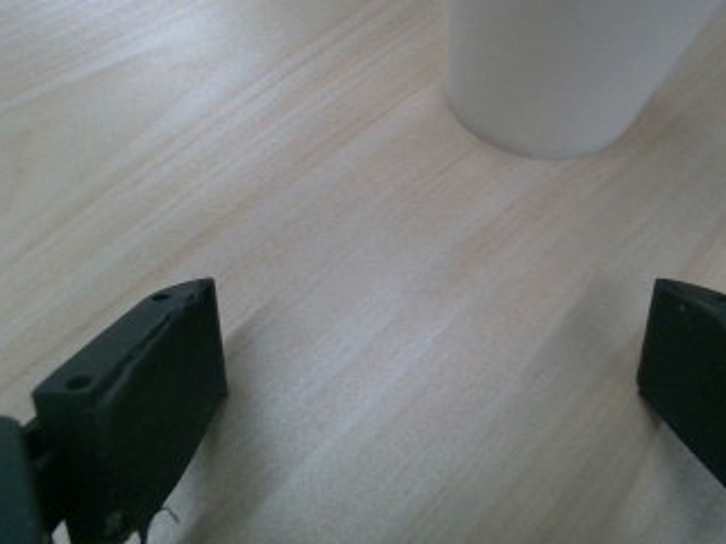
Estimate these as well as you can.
From where this photo was taken, how far away is the spot at pixel column 507, row 71? Answer in a sentence. -> The camera depth at the spot at pixel column 507, row 71 is 10.9cm.
Depth reading at the spot at pixel column 196, row 488? Answer in a sentence. -> The depth of the spot at pixel column 196, row 488 is 9.2cm.
The spot at pixel column 180, row 270 and the spot at pixel column 164, row 134: how much farther off is the second one? Answer in a sentence. -> In this image, the spot at pixel column 164, row 134 is behind the spot at pixel column 180, row 270 by roughly 2.1cm.
How far are the spot at pixel column 180, row 270 and the spot at pixel column 545, row 250 from each other? Answer in a sentence. -> The segment joining the spot at pixel column 180, row 270 and the spot at pixel column 545, row 250 has a length of 8.5cm.
How much distance separates the camera from the spot at pixel column 402, row 187? Answer in a sentence. -> As far as I can tell, the spot at pixel column 402, row 187 is 12.4cm from the camera.
